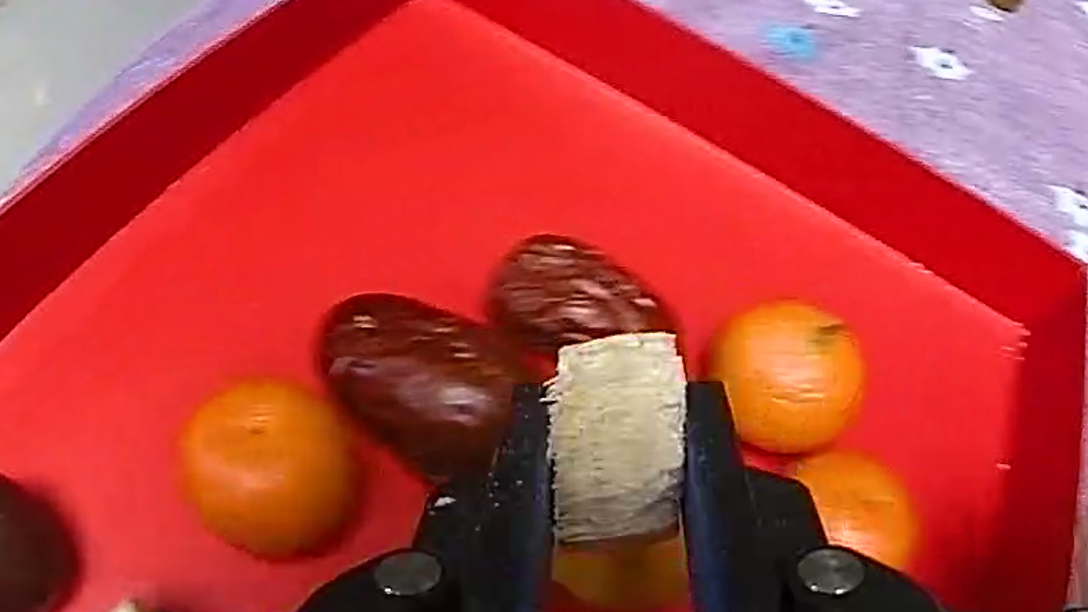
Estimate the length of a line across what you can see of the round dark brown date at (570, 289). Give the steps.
Actual size ≈ 3.3 cm
Endpoints: (488, 302), (637, 279)
Apparent size = √((637 - 488)² + (302 - 279)²) = 151 px
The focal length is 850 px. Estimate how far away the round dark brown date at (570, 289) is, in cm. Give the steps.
Distance from the camera = focal length × actual size / apparent size = 850 × 3.3 / 151 = 18.6 cm
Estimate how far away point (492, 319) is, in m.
0.184
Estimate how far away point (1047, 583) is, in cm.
15.9
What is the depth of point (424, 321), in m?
0.163
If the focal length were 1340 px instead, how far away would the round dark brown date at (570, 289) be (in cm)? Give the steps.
Distance from the camera = focal length × actual size / apparent size = 1340 × 3.3 / 151 = 29.3 cm
